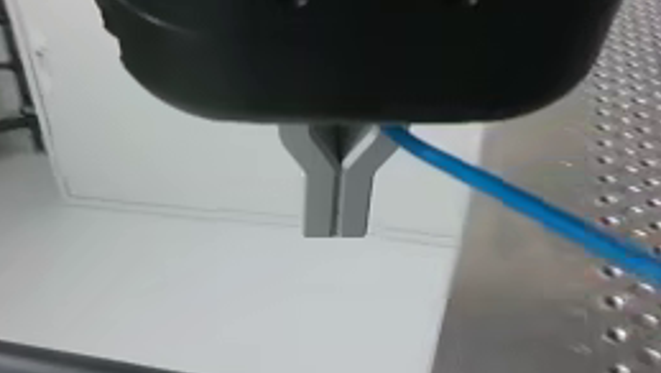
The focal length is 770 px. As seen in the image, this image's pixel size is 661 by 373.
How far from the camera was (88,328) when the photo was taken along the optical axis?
1.378 metres

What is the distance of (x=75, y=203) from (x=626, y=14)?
141.8 cm

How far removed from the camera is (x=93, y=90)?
1583 millimetres

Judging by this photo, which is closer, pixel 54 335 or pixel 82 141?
pixel 54 335

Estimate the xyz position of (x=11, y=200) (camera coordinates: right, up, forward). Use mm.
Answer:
(-756, -33, 1796)

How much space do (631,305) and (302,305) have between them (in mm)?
1120

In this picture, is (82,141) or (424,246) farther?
(82,141)

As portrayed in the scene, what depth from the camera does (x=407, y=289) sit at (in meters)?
1.434

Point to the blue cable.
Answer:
(608, 246)

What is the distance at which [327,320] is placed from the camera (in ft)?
4.500

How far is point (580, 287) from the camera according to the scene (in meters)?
0.322

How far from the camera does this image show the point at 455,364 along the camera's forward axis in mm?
285

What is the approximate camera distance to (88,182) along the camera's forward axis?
1713 millimetres

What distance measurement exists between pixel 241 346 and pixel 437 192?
0.470 m

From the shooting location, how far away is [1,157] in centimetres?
199.9

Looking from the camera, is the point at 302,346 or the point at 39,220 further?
the point at 39,220

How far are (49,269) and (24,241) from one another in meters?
0.140

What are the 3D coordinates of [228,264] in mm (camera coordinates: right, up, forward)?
(-202, -154, 1523)
